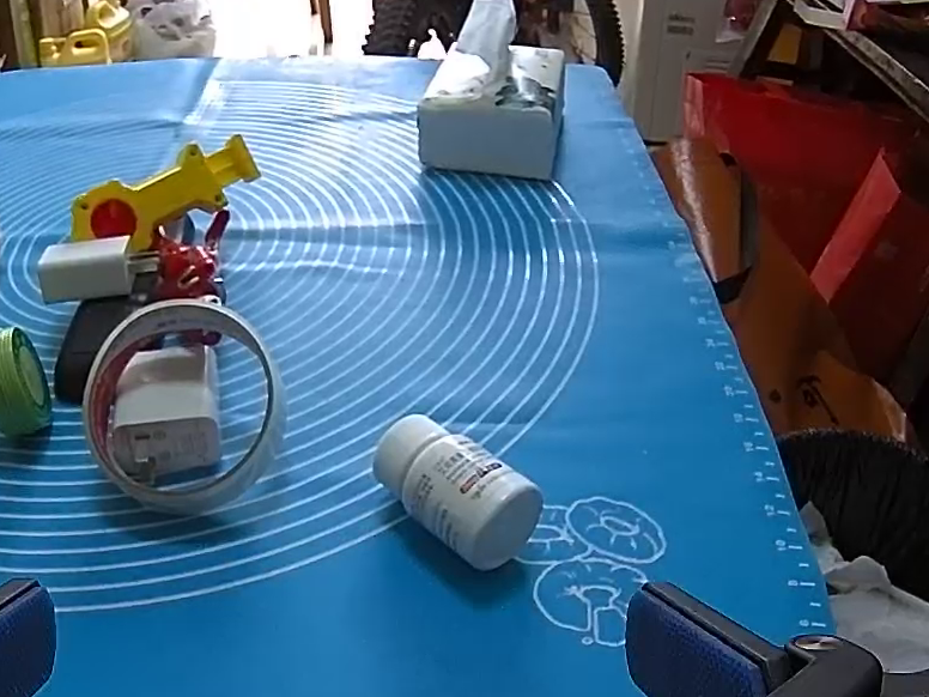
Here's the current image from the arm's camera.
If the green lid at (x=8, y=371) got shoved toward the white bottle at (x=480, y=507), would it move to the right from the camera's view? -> yes
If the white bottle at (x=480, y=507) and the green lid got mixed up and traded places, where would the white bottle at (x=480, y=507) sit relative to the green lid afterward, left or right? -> left
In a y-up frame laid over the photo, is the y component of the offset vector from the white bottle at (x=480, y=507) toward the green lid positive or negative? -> positive
